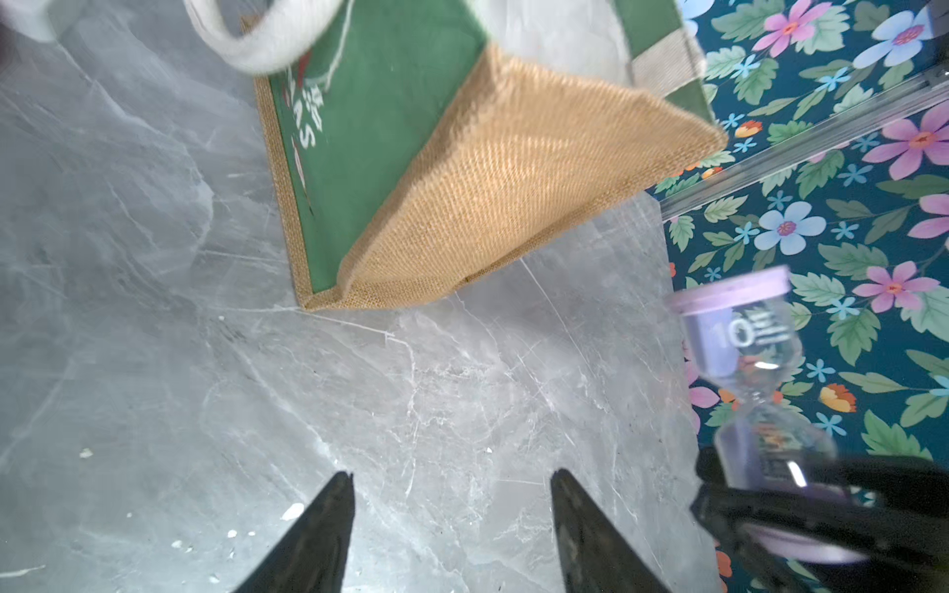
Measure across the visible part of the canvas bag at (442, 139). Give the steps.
Actual span ≈ 30.8 cm
Edges: (273, 174), (701, 88)
Span in pixels = √((701 − 273)² + (174 − 88)²) = 437 px
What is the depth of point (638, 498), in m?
0.439
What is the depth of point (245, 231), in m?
0.257
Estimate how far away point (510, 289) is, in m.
0.401
